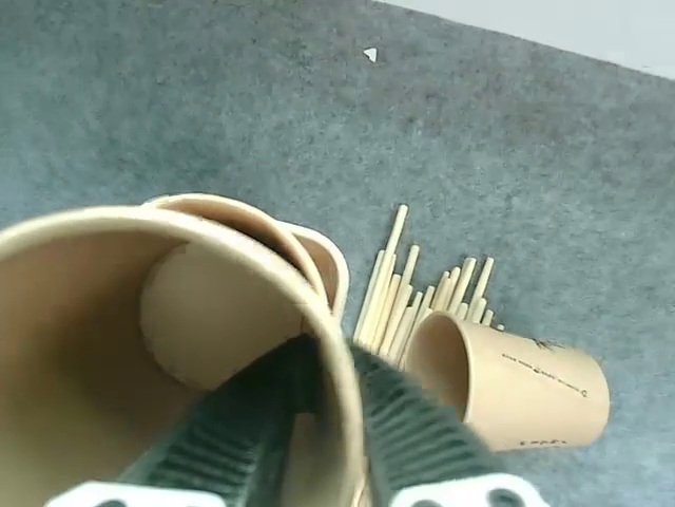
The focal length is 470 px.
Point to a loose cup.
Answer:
[528,386]

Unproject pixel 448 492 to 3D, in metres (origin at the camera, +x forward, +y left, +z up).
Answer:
(0.078, -0.016, -0.039)

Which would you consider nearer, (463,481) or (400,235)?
(463,481)

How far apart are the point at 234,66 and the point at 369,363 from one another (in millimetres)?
303

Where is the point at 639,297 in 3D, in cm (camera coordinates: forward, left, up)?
(31.1, -18.8, -2.8)

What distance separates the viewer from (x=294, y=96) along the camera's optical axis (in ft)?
1.14

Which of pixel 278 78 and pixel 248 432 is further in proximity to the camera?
pixel 278 78

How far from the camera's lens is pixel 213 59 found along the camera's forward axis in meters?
0.36

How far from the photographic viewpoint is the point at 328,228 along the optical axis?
0.32 metres

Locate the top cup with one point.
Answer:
(75, 318)

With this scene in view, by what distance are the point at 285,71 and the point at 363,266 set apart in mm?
159

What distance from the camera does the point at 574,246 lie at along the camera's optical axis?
0.32 meters

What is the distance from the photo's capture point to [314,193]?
327mm

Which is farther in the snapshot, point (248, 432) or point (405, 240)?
point (405, 240)

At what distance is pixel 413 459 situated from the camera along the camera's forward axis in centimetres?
8.7

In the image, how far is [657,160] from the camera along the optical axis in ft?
1.11

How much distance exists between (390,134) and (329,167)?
0.166ft

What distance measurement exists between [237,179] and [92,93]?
0.424ft

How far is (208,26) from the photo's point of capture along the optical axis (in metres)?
0.36
